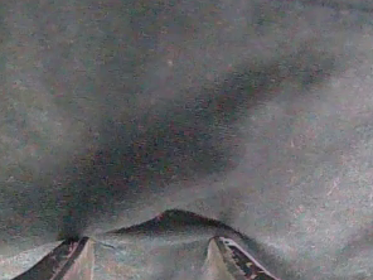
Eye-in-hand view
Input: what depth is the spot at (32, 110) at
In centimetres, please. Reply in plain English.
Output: Relative to the camera, the spot at (32, 110) sits at a depth of 12.3 centimetres.
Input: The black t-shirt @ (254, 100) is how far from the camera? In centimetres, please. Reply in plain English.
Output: The black t-shirt @ (254, 100) sits 12.5 centimetres from the camera.
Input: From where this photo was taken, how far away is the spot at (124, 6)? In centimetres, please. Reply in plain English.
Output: The distance from the camera to the spot at (124, 6) is 11.5 centimetres.
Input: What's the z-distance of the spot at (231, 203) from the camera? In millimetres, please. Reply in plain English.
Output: In camera coordinates, the spot at (231, 203) has a depth of 138 millimetres.
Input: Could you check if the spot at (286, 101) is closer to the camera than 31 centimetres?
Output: Yes.
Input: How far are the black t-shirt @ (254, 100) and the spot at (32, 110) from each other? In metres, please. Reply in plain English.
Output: A straight line from the black t-shirt @ (254, 100) to the spot at (32, 110) would be 0.056 metres long.
